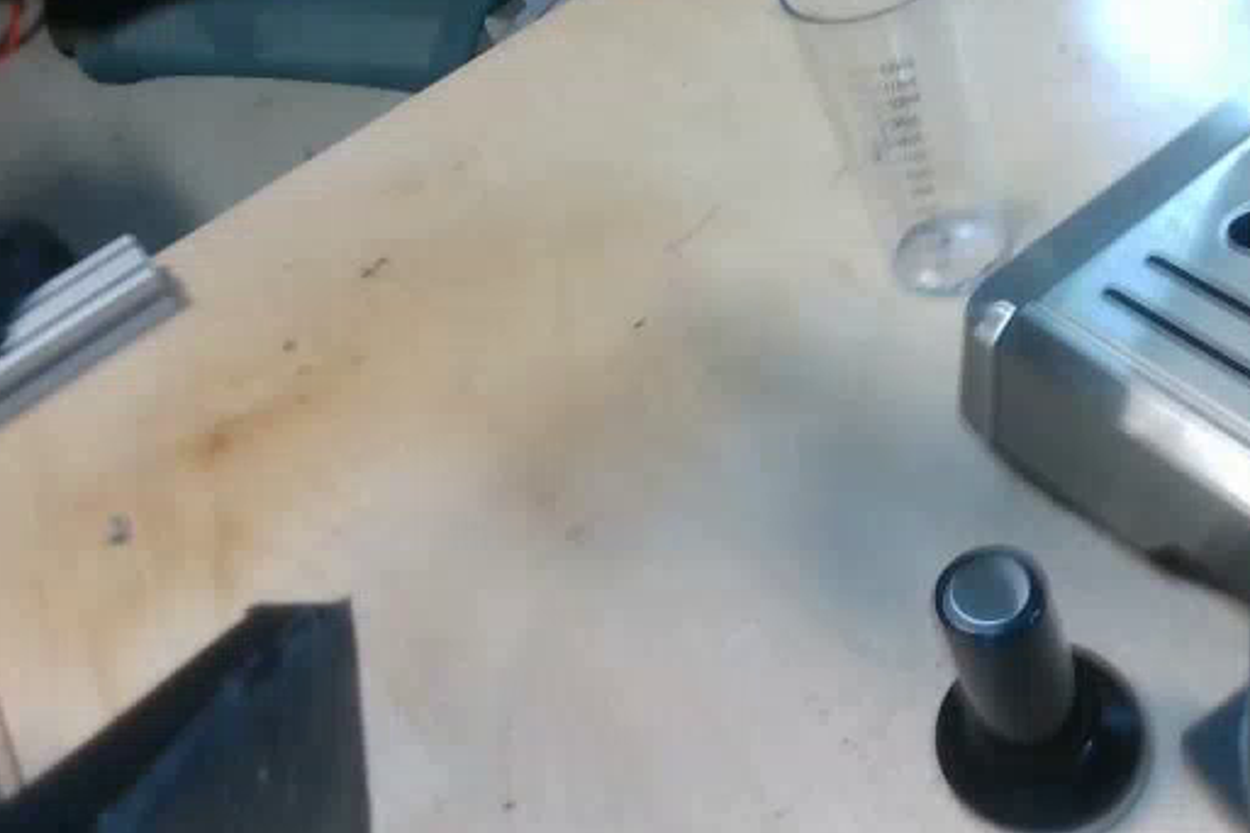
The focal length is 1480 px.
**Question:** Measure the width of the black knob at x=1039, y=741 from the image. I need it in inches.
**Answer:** 1.7

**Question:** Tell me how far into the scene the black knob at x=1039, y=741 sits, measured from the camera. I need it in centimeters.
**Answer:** 34.2

